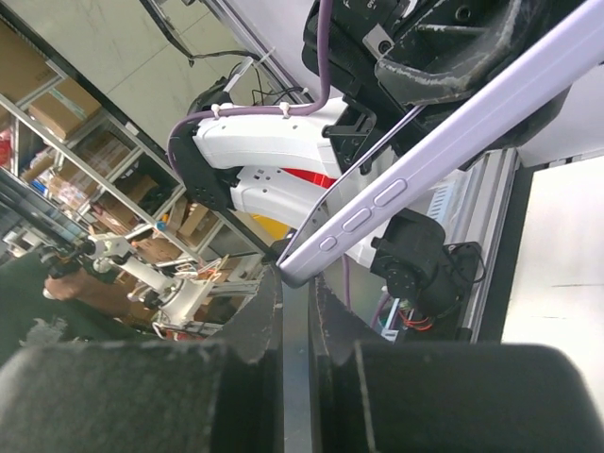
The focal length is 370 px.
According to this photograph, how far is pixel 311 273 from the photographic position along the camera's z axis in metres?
0.129

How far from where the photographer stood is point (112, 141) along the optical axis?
253.6 centimetres

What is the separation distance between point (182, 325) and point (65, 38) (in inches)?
87.52

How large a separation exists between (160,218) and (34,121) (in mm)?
931

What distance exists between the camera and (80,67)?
2.275m

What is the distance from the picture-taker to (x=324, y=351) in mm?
70

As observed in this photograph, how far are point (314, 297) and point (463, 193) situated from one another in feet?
1.895

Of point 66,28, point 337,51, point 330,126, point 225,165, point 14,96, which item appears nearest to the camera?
point 337,51

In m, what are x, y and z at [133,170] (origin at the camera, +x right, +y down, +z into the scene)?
(-1.237, -0.445, 2.674)

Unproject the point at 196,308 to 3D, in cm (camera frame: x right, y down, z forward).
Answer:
(-29.5, 21.4, 102.2)

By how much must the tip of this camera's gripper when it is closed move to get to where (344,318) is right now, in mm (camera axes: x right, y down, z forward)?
(12, 4, -57)

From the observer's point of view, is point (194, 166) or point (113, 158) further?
point (113, 158)

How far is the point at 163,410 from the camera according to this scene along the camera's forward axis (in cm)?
3.1

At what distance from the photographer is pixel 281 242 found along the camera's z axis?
2.993 feet

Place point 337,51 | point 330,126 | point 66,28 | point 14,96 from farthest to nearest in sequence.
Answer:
1. point 66,28
2. point 14,96
3. point 330,126
4. point 337,51

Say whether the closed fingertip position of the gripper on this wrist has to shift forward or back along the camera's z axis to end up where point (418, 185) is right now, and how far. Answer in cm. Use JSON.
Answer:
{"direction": "back", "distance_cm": 5.7}

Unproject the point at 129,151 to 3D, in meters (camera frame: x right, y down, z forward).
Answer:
(-1.221, -0.562, 2.580)

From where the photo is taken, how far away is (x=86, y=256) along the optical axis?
2.963 feet

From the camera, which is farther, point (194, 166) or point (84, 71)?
point (84, 71)

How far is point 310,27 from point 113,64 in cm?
264.2

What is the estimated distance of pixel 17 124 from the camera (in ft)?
7.347

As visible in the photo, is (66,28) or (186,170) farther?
(66,28)

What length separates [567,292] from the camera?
1.283ft

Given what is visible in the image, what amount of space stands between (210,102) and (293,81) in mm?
346

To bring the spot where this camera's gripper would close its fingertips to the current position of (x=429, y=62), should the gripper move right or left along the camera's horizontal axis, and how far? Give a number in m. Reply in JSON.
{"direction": "right", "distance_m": 0.054}

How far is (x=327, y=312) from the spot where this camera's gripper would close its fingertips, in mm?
55

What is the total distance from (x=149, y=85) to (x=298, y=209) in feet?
8.189
